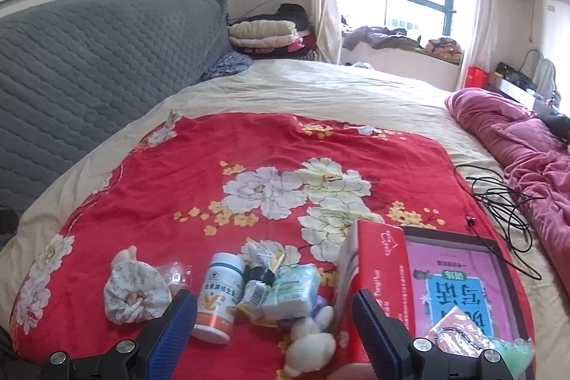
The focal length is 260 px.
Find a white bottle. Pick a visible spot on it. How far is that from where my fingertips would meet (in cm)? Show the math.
Where the fingertips would meet: at (278, 296), depth ≈ 12.9 cm
White bottle: at (219, 296), depth ≈ 28.4 cm
Forward = object depth - fingertip depth = 28.4 - 12.9 = 15.5 cm
Right of the fingertips ≈ -6.6 cm
Down from the fingertips ≈ 4.5 cm
Distance = sqrt(forward^2 + right^2 + down^2) = sqrt(15.5^2 + (-6.6)^2 + 4.5^2) = 17.4 cm
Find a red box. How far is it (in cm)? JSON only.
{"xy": [373, 252], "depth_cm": 27.1}
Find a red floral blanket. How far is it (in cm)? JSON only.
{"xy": [285, 181], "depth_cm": 51.2}
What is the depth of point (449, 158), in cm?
60.1
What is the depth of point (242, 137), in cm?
63.5
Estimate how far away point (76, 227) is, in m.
0.41
